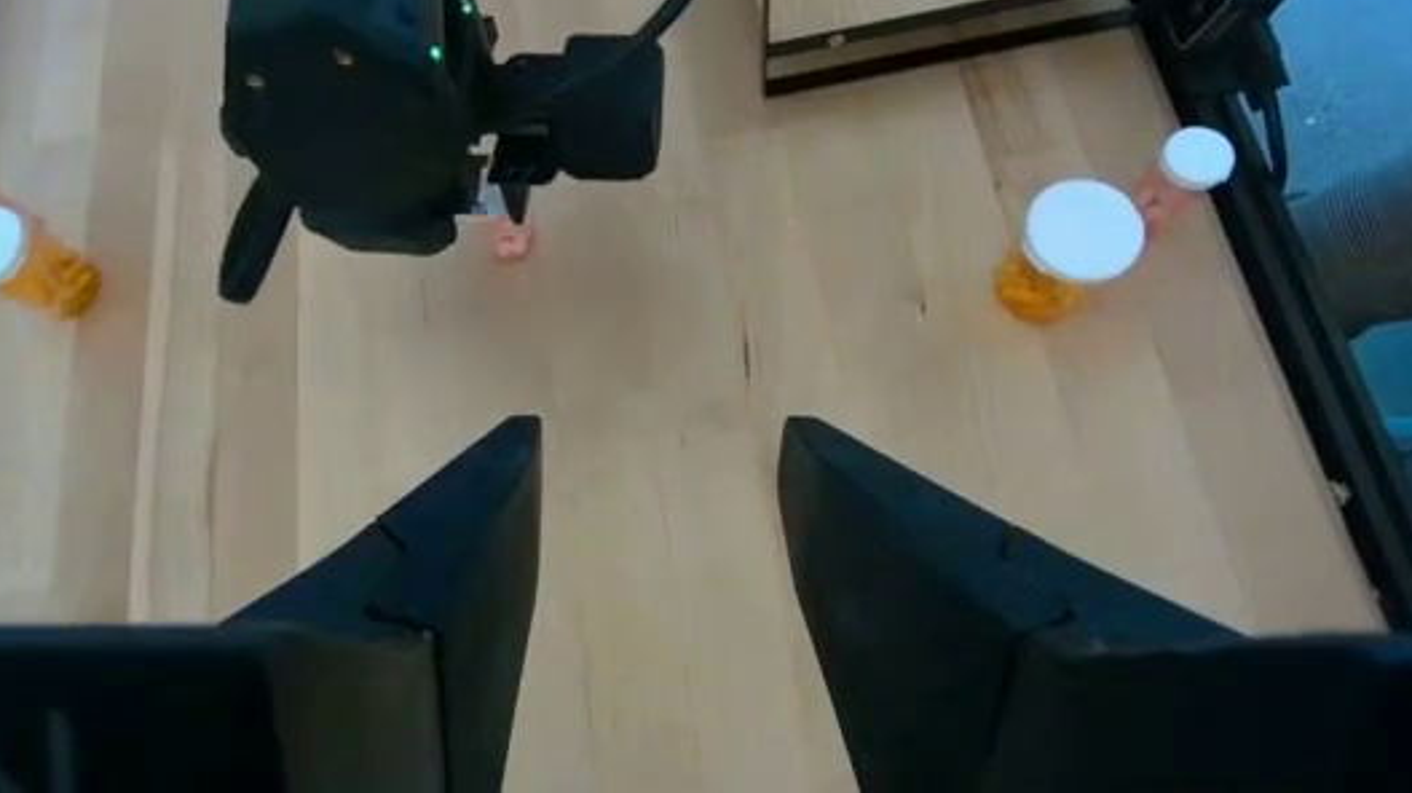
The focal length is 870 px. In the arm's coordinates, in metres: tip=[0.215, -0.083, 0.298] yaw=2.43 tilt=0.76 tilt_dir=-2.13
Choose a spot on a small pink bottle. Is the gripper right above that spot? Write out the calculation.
Small pink bottle: pixel (1196, 162)
Going straight down, the gripper lands at: (706, 629)
Offset right in the picture ≈ 0.217 m
Offset up in the picture ≈ 0.178 m
Picture right, in the arm's axes = (cos(yaw), sin(yaw)) = (cos(2.43), sin(2.43)) = (-0.757, 0.653)
Picture up, in the arm's axes = (-sin(yaw), cos(yaw)) = (-0.653, -0.757)
Move = offset right * picture right + offset up * picture up = 0.217 * (-0.757, 0.653) + 0.178 * (-0.653, -0.757) = (-0.281, 0.007) m
Target = tip + move = (0.215, -0.083) + (-0.281, 0.007) = (-0.066, -0.076) m
Distance to move = sqrt((-0.281)^2 + 0.007^2) = 0.281 m
Lined up (within 0.02 m)? 0.281 >= 0.02, so no
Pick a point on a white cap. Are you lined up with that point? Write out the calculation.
White cap: pixel (1083, 218)
Going straight down, the gripper lands at: (706, 629)
Offset right in the picture ≈ 0.166 m
Offset up in the picture ≈ 0.155 m
Picture right, in the arm's axes = (cos(yaw), sin(yaw)) = (cos(2.43), sin(2.43)) = (-0.757, 0.653)
Picture up, in the arm's axes = (-sin(yaw), cos(yaw)) = (-0.653, -0.757)
Move = offset right * picture right + offset up * picture up = 0.166 * (-0.757, 0.653) + 0.155 * (-0.653, -0.757) = (-0.227, -0.009) m
Target = tip + move = (0.215, -0.083) + (-0.227, -0.009) = (-0.012, -0.092) m
Distance to move = sqrt((-0.227)^2 + (-0.009)^2) = 0.227 m
Lined up (within 0.02 m)? 0.227 >= 0.02, so no
